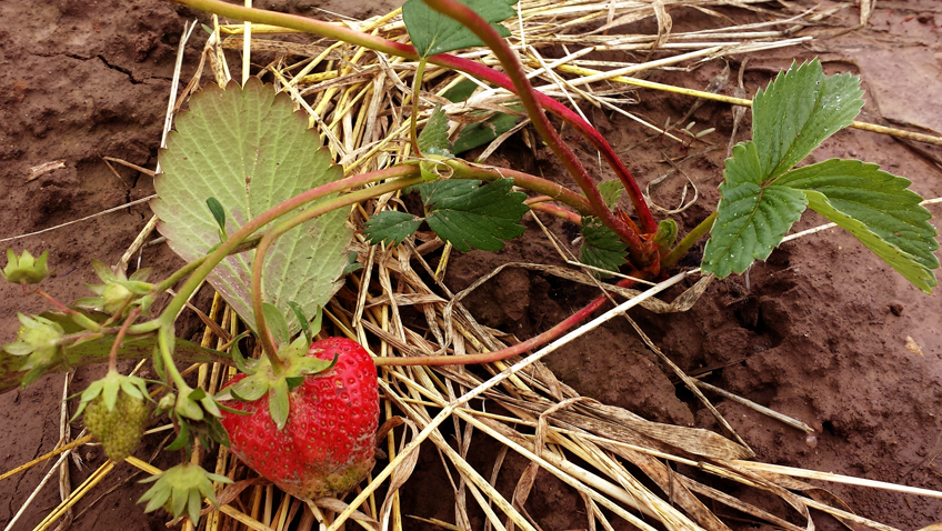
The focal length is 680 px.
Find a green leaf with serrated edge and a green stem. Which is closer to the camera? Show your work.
Green leaf with serrated edge: pixel (251, 184), depth: about 19.8 cm
Green stem: pixel (294, 223), depth: about 16.0 cm
Depths: 16.0 < 19.8
Closer: green stem
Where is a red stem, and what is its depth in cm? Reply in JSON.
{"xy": [509, 350], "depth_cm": 21.4}
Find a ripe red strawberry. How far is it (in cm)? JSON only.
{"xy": [314, 427], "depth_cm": 17.1}
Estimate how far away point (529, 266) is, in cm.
24.0
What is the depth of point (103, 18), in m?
0.276
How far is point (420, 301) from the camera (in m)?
0.232
